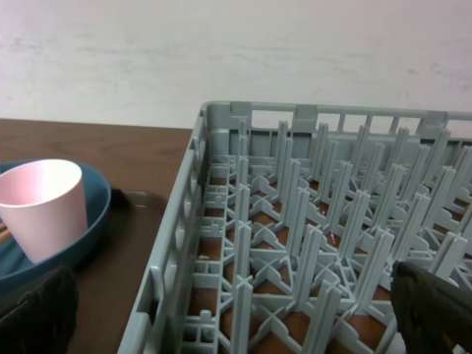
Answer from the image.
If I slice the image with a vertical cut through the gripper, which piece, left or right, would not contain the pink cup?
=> right
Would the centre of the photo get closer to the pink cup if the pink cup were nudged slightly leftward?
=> no
